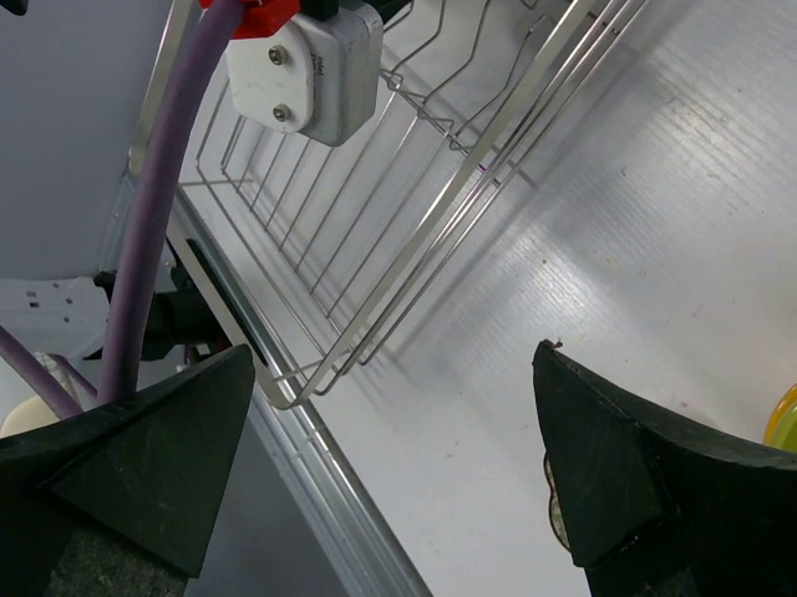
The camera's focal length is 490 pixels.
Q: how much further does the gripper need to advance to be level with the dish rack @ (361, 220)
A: 25.2 cm.
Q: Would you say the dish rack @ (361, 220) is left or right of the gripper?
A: Left.
